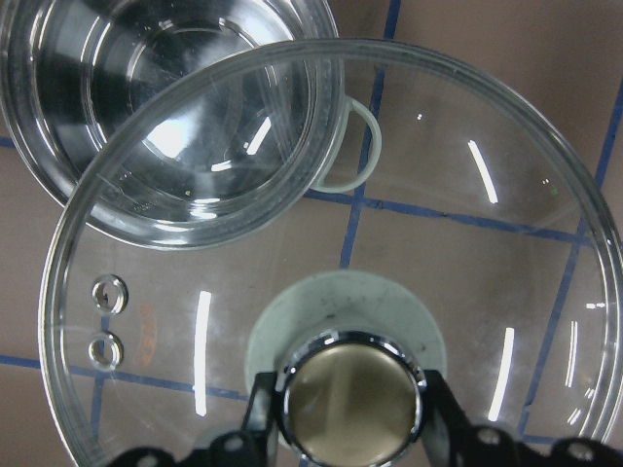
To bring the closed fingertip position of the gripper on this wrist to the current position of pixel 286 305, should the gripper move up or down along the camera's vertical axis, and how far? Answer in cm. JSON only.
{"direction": "up", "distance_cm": 3.3}

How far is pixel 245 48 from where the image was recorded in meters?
0.396

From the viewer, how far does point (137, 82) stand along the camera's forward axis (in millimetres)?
402

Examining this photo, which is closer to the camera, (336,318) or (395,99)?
(336,318)

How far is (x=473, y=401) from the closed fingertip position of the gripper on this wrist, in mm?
402

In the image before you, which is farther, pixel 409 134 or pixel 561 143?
pixel 409 134

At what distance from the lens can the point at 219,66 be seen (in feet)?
0.596

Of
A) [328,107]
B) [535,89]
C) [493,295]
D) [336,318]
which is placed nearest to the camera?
[336,318]

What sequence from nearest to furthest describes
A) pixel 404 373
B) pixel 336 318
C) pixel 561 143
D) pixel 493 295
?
pixel 404 373 → pixel 336 318 → pixel 561 143 → pixel 493 295

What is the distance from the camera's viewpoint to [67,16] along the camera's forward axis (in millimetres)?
330

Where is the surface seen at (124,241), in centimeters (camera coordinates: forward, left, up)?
(34.8, 14.5, -0.6)

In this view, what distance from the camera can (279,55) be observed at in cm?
18.3

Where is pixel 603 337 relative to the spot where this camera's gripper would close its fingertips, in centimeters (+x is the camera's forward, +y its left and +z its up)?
(3.4, -11.3, 1.3)

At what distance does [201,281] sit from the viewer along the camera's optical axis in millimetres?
428

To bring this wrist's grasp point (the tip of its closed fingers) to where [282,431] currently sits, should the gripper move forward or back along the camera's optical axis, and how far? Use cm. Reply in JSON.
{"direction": "back", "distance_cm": 2.3}

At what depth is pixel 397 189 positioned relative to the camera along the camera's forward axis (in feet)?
1.497

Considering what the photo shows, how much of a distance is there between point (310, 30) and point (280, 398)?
0.890 ft

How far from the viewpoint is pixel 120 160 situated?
0.188 meters

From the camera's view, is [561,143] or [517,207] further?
[517,207]

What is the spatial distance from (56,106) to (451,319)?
1.362 feet

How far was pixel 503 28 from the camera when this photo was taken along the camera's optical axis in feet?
1.397

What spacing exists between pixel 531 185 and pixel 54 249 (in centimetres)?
42.3

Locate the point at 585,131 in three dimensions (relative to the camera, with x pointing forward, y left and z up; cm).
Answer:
(44.5, -26.8, 10.0)

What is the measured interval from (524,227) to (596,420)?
297 mm

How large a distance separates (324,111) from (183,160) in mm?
132

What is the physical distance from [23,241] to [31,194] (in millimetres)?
52

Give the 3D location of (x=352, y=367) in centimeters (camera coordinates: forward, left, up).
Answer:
(13.5, -1.2, -4.0)
